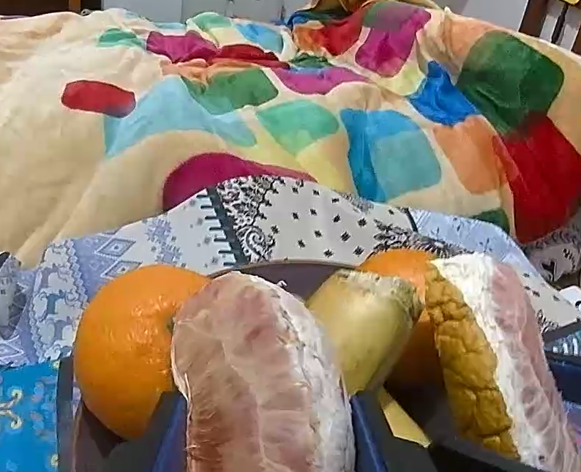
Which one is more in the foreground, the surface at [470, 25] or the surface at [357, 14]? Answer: The surface at [470, 25].
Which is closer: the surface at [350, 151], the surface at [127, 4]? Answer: The surface at [350, 151].
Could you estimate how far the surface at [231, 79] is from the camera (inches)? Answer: 22.4 in.
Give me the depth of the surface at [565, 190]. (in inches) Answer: 19.6 in.
